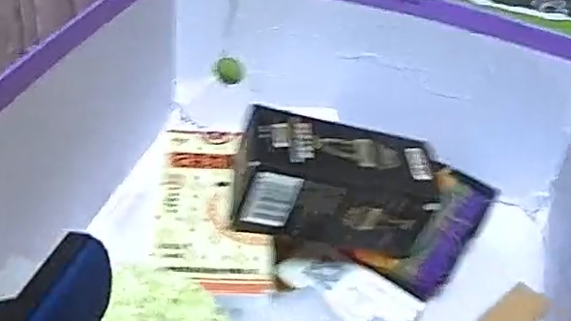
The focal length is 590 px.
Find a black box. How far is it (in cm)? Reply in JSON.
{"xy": [326, 182], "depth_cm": 24.4}
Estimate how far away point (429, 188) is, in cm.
25.7
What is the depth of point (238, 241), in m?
0.25
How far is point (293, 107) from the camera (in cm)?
36.7
